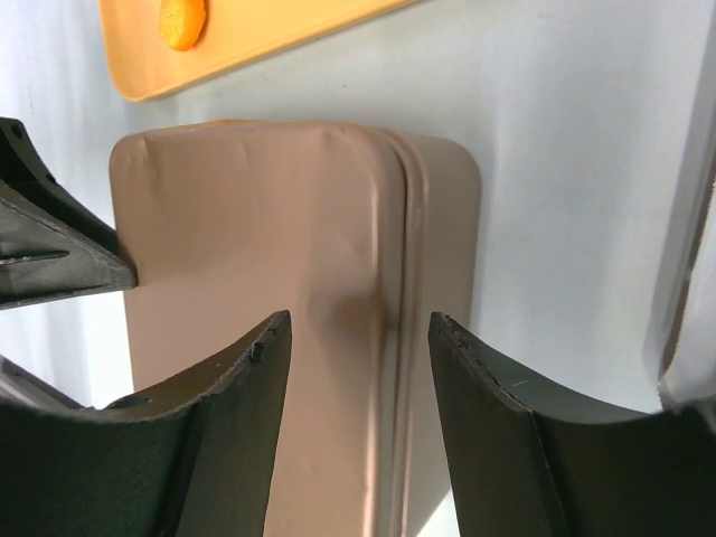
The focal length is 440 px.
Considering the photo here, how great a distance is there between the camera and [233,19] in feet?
0.80

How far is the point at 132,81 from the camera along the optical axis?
30.7 cm

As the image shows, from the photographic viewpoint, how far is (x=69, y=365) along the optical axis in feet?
1.54

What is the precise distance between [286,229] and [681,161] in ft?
0.44

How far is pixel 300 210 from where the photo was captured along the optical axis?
0.489 ft

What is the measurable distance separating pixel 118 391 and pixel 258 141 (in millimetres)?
357

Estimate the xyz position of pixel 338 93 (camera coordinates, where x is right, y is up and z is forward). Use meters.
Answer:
(-0.012, 0.088, 0.215)

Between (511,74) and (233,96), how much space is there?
16.4cm

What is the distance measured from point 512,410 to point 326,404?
9.7cm

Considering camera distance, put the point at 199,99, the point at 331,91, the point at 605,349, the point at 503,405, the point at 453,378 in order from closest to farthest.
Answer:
the point at 503,405 → the point at 453,378 → the point at 605,349 → the point at 331,91 → the point at 199,99

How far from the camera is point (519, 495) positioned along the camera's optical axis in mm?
65

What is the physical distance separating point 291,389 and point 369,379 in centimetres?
4.0

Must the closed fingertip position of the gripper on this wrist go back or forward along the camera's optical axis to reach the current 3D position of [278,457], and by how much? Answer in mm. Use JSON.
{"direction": "forward", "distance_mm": 29}

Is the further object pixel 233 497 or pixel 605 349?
pixel 605 349

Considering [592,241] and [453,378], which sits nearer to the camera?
[453,378]

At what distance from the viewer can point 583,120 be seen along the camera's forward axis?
0.16 metres

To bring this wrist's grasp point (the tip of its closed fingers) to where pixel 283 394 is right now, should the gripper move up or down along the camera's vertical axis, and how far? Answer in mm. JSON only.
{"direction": "down", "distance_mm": 21}

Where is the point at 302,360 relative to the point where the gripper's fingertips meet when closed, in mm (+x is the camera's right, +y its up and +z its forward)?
(-21, -16, 11)

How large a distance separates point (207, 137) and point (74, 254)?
4.56 inches

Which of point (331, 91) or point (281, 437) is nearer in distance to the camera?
point (281, 437)

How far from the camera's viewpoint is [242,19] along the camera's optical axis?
24.0cm

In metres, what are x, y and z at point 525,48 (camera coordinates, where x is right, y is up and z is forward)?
(0.061, 0.084, 0.164)

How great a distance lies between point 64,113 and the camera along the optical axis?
382mm

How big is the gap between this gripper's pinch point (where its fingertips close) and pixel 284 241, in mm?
39

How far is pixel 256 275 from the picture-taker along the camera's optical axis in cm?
16.9

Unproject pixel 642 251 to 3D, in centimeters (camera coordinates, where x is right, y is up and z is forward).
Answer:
(9.8, 0.7, 15.2)

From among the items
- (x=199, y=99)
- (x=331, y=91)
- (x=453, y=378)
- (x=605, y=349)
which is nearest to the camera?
(x=453, y=378)
